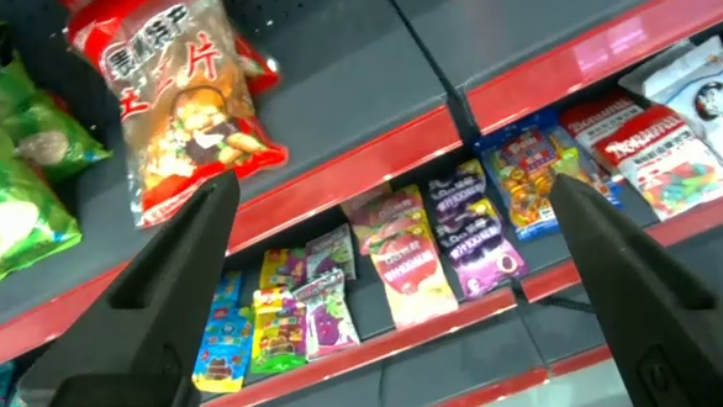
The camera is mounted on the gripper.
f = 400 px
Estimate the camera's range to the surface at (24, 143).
It's roughly 53.4 cm from the lens.
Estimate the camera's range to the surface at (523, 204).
It's roughly 68.0 cm from the lens.
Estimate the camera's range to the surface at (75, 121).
It's roughly 57.4 cm from the lens.
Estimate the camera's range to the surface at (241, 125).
It's roughly 39.1 cm from the lens.
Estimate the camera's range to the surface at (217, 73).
It's roughly 40.5 cm from the lens.
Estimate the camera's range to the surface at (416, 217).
It's roughly 75.9 cm from the lens.
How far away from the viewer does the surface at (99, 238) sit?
46.6 cm from the camera.
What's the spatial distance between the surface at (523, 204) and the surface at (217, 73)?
Close to 51.3 cm.
